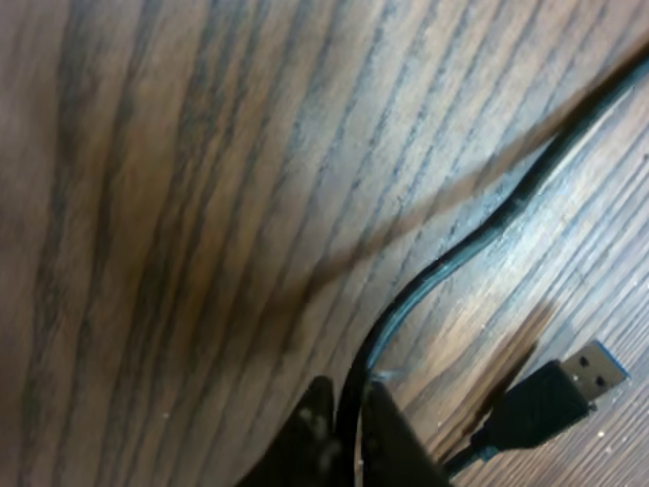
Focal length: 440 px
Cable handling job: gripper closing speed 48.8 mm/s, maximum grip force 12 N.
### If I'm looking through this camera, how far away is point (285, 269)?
0.102 m

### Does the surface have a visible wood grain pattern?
Yes, dark grain lines.

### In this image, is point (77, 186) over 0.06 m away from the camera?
yes

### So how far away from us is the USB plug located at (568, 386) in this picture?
0.106 m

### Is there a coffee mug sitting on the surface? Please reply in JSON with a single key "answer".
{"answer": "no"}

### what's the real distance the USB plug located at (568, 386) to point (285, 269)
0.076 m

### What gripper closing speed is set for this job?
48.8 mm/s

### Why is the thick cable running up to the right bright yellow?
It's not yellow; it's black.

